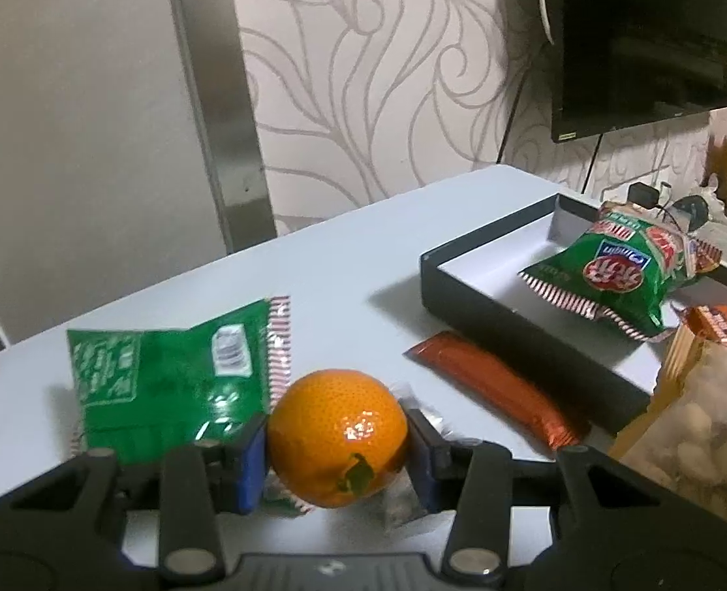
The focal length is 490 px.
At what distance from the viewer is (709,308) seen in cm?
27.5

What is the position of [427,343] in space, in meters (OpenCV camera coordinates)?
(0.040, 0.030, 0.306)

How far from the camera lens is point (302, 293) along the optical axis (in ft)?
1.24

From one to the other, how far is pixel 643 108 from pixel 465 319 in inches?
29.65

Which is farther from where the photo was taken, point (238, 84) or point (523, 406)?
point (238, 84)

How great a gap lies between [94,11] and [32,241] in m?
0.23

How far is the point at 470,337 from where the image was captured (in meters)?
0.31

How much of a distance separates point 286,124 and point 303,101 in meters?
0.03

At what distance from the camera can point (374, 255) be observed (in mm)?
415

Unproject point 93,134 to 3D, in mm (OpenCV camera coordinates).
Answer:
(-250, -153, 388)

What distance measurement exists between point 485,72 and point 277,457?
0.67 metres

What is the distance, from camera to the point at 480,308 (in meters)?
0.29

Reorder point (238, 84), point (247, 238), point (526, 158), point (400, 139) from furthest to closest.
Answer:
1. point (526, 158)
2. point (400, 139)
3. point (247, 238)
4. point (238, 84)

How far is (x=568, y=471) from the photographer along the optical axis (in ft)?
0.28

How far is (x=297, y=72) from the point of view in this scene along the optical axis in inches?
20.31

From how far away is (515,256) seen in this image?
15.08 inches

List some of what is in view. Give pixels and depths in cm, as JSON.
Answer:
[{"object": "orange", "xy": [337, 438], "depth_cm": 12.0}, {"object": "bench", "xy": [0, 412], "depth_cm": 28.2}, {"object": "green packet", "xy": [170, 386], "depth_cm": 20.4}]

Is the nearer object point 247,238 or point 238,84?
point 238,84
